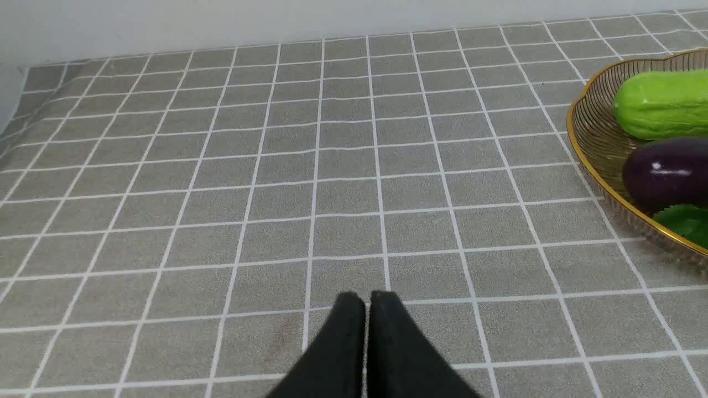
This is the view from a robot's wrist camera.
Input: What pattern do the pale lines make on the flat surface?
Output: A grid of squares
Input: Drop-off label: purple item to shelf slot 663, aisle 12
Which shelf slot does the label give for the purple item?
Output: Slot 663
Input: Camera distance of the point at (594, 138) (mm)? Use a full sentence.
Output: From the look of it, the point at (594, 138) is 365 millimetres from the camera.
Input: Distance to pixel (503, 56) exceeds distance to pixel (541, 264) by how much (mm)? Use a full sentence.
Output: Taking pixel (541, 264) as the reference, pixel (503, 56) is farther away by 189 millimetres.
Input: camera distance: pixel (591, 256) less than pixel (603, 124)?
Output: yes
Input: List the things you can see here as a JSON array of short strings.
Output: ["grey surface with white grid lines", "gold-rimmed bowl", "green vegetable-like item", "dark purple item", "dark green item", "black gripper", "pale wall"]
Input: Of the two, pixel (575, 304) and pixel (141, 147), which one is farther back? Use a full sentence.
Output: Of pixel (575, 304) and pixel (141, 147), the one sitting further away is pixel (141, 147).
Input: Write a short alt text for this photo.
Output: A dark gripper reaches over a grey surface with a white grid, with a gold-rimmed bowl of produce at the right.
